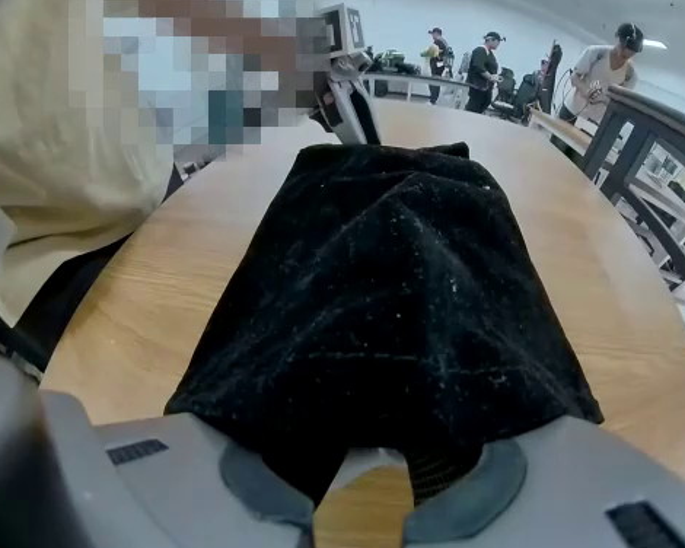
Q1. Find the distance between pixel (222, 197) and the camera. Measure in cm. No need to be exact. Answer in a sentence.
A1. As far as I can tell, pixel (222, 197) is 27cm from the camera.

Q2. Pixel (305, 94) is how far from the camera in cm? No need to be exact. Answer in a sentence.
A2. The range from the camera to pixel (305, 94) is 24cm.

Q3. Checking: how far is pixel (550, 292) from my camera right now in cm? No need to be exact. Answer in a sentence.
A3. The camera is separated from pixel (550, 292) by 15cm.

